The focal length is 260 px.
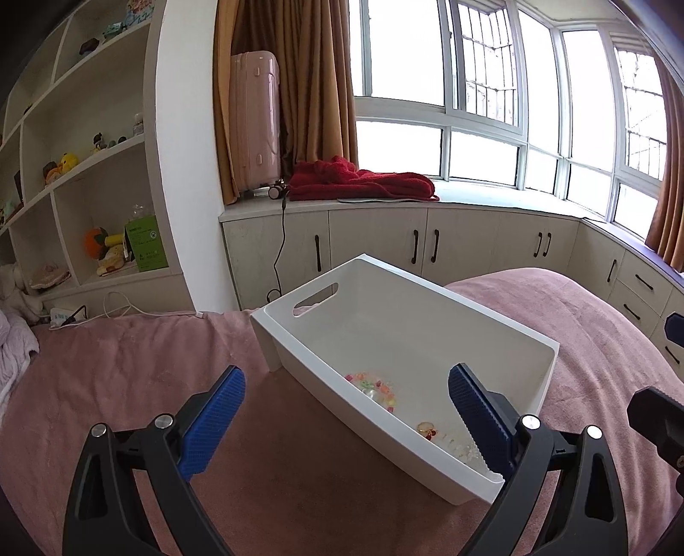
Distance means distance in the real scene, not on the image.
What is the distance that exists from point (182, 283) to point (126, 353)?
21.0cm

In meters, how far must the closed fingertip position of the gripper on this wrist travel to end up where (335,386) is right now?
0.08

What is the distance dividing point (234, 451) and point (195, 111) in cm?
76.3

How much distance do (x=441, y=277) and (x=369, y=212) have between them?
1.373 ft

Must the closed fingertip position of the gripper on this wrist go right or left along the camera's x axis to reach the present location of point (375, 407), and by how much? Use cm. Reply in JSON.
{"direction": "right", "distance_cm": 2.3}

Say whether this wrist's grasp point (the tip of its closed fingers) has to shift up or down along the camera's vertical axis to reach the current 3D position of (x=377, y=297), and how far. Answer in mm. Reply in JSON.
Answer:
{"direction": "up", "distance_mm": 32}

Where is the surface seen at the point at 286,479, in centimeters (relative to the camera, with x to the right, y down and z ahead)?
(-5.8, 18.4, 21.1)

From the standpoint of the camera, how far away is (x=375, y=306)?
386 millimetres

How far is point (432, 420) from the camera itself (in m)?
0.26

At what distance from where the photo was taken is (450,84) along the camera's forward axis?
1088mm

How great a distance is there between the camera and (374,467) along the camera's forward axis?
0.22 m

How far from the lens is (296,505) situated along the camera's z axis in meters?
0.19

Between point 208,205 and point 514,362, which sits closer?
point 514,362

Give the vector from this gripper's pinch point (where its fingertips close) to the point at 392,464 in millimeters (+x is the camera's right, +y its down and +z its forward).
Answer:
(48, 136, 92)

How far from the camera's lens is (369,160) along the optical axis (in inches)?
52.12

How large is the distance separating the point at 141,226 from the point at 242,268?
458 mm

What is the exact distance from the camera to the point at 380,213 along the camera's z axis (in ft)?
2.77

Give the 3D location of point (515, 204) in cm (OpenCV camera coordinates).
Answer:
(77.5, -41.0, 95.7)

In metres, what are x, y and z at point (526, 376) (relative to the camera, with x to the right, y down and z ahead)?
(0.204, 0.091, 0.232)

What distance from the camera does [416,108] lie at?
1.16 metres

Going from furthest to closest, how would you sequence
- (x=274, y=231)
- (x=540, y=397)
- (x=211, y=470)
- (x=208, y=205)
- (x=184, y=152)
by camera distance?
(x=274, y=231) → (x=208, y=205) → (x=184, y=152) → (x=211, y=470) → (x=540, y=397)

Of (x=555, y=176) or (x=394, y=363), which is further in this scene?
(x=555, y=176)

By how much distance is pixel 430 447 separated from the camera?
0.15m

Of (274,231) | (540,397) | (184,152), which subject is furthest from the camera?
(274,231)

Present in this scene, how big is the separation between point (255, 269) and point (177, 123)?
1.840 ft

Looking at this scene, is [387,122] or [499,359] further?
[387,122]

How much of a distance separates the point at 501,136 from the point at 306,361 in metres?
1.86
